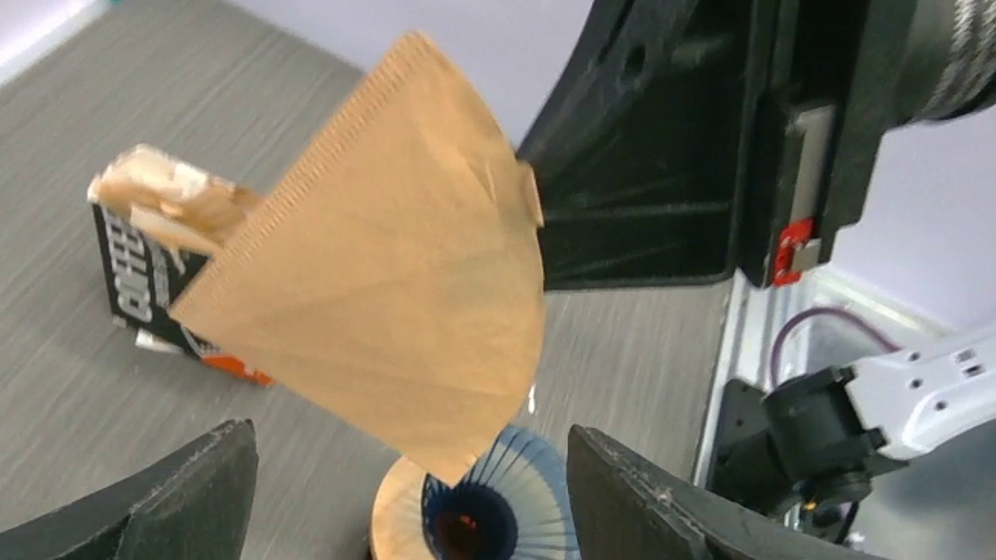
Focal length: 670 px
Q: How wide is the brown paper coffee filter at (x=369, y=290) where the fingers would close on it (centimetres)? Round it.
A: I'd estimate 9 centimetres.
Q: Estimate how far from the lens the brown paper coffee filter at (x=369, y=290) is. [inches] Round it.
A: That's 7 inches.
